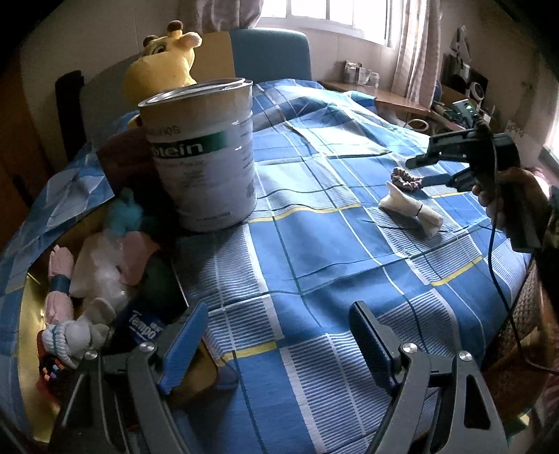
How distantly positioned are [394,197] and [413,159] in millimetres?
65

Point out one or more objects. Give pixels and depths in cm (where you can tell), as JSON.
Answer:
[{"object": "blue checked cloth", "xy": [314, 244], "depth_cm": 24.5}, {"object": "blue chair", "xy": [273, 52]}, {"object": "rolled white sock", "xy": [412, 209], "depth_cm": 26.5}, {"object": "yellow plush toy", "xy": [164, 59]}, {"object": "Tempo tissue pack", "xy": [143, 325], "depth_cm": 14.8}, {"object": "mauve scrunchie", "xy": [405, 178], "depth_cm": 34.3}]

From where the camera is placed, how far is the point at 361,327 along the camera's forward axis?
0.096 metres

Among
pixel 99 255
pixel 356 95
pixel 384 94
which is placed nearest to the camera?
pixel 99 255

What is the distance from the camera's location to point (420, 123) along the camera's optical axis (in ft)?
2.767

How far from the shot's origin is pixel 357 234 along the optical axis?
0.259 metres

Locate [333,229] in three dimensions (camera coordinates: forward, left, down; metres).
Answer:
(0.263, -0.070, -0.018)

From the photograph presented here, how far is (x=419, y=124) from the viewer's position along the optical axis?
860 mm

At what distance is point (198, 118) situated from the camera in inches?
6.18

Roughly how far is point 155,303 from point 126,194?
0.420ft

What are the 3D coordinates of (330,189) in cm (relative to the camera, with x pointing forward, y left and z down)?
(32.1, -8.3, -8.5)

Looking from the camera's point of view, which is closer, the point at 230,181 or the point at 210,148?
the point at 210,148

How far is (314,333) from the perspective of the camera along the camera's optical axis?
0.168 meters

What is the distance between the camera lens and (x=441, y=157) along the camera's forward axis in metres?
0.202

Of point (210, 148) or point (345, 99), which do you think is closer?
point (210, 148)

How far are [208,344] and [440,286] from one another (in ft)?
0.842

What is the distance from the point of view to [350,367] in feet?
0.490

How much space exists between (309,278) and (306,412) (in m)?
0.131
